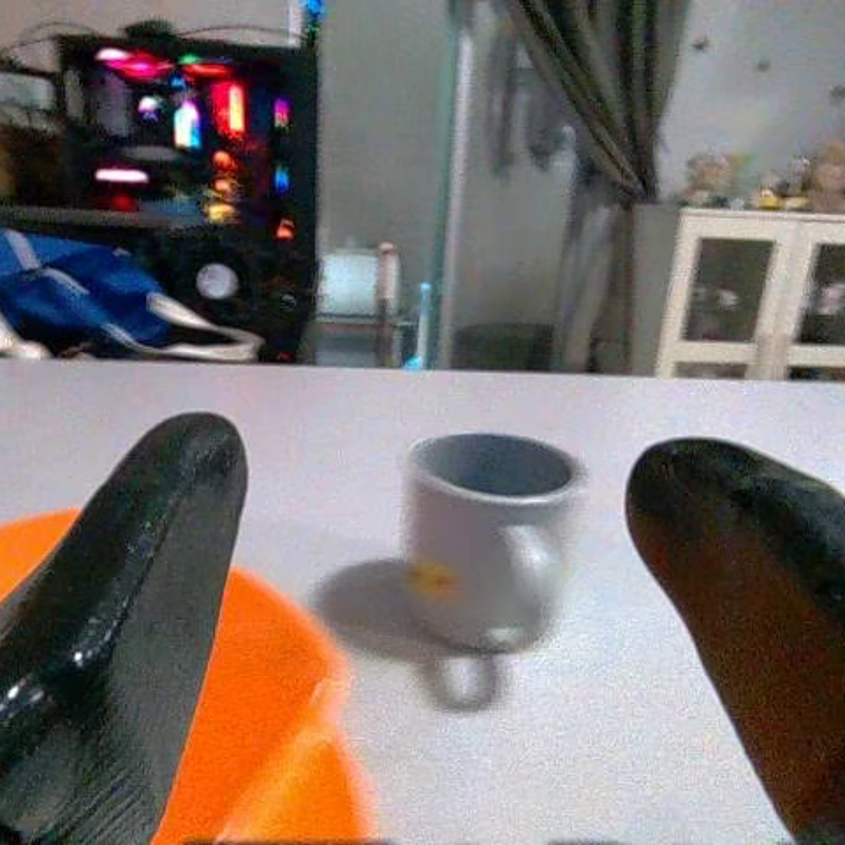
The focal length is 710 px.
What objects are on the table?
A mug and an orange object.

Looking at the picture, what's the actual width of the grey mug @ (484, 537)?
roughly 2.9 in

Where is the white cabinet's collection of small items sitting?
The small items are on top of the white cabinet.

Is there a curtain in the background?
Yes, a dark one.

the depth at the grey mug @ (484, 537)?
About 11.8 in.

